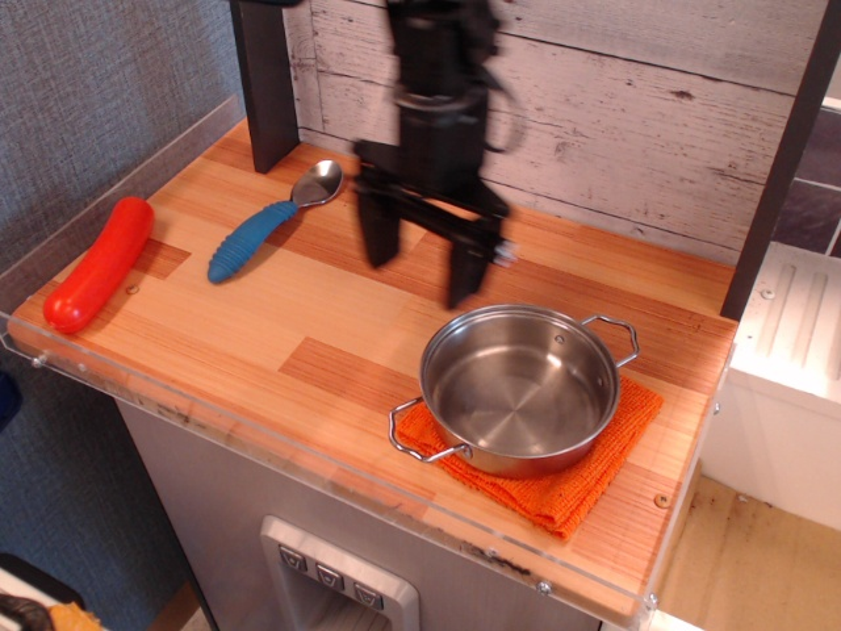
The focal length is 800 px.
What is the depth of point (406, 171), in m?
0.408
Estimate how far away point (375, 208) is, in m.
0.437
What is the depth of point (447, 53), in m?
0.361
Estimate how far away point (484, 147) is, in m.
0.418
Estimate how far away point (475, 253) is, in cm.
40.3
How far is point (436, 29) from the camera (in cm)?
35.7
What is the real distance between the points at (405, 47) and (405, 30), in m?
0.008
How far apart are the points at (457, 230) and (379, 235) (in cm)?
6.3
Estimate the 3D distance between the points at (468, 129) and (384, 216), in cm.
8.0
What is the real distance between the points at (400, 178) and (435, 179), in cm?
2.3
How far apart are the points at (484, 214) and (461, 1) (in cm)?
10.3
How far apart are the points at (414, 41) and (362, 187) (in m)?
0.092
